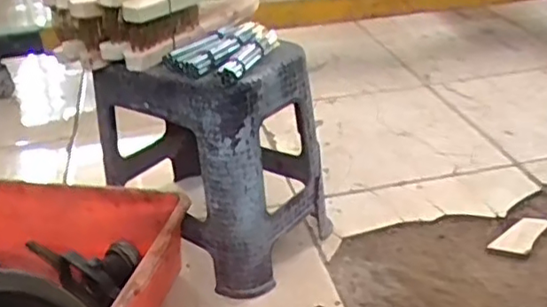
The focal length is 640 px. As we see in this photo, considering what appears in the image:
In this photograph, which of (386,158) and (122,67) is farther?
(386,158)

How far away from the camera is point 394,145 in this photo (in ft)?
4.08

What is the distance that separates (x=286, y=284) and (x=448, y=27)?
1087 millimetres

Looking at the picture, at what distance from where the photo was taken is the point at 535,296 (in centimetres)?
83.4

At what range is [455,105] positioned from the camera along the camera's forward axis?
1.37 m

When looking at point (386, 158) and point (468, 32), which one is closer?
point (386, 158)

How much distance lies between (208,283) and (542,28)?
1332 mm

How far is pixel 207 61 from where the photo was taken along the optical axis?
31.55 inches

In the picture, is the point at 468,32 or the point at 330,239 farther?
the point at 468,32

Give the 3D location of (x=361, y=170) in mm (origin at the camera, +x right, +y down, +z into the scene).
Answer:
(158, 31, 1147)

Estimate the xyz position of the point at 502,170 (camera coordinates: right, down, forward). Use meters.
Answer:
(0.397, 0.030, 1.109)

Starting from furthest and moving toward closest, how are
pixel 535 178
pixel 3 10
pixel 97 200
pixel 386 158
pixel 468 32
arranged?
pixel 3 10 → pixel 468 32 → pixel 386 158 → pixel 535 178 → pixel 97 200

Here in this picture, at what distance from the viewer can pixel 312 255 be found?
3.092 feet

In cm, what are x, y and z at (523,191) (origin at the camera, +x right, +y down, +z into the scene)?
(40.8, 6.2, 104.3)

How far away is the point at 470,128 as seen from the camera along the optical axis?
1259 mm

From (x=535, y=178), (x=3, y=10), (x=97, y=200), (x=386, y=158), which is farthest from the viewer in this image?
(x=3, y=10)

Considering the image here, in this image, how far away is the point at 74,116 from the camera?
4.859 ft

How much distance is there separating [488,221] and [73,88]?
95.8 centimetres

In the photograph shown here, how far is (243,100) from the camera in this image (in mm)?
782

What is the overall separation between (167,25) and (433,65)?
3.007 ft

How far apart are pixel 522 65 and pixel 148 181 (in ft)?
3.08

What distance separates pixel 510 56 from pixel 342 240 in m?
0.86

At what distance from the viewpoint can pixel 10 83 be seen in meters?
1.58
